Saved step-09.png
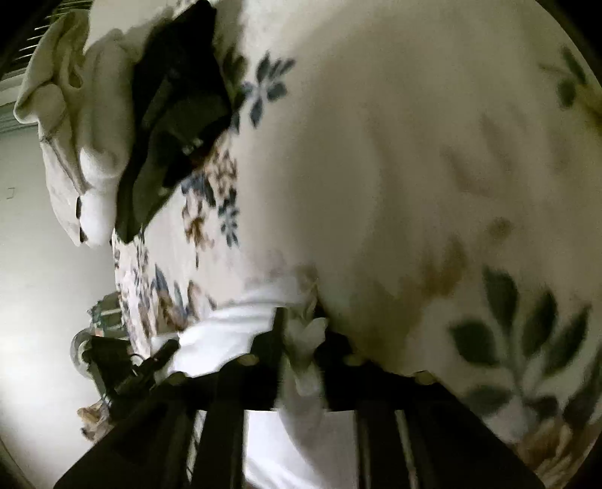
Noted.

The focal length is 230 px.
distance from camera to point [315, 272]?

Somewhere near 0.132m.

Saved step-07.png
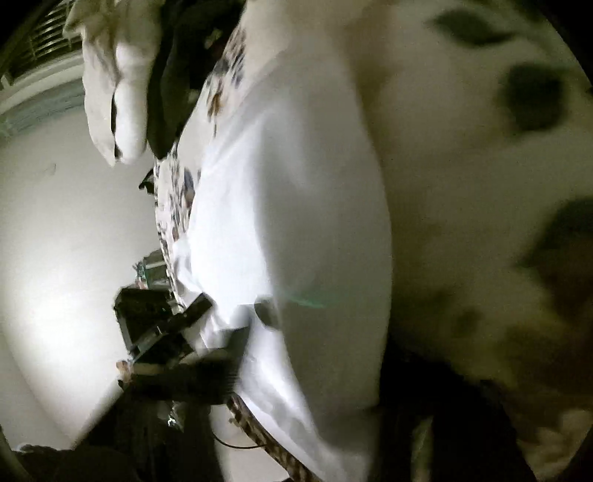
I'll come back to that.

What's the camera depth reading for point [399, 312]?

About 0.100m from the camera.

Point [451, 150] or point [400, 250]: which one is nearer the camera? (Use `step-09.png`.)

That's point [451, 150].

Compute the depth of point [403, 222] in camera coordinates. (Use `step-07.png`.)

Maybe 0.093m.

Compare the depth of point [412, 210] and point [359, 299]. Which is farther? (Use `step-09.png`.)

Point [359, 299], by depth.

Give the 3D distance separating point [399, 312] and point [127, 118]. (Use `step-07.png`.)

It comes to 0.390m.

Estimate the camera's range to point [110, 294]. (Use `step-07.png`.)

1.712m or so.

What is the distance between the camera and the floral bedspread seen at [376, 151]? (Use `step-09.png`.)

Estimated at 0.098m.

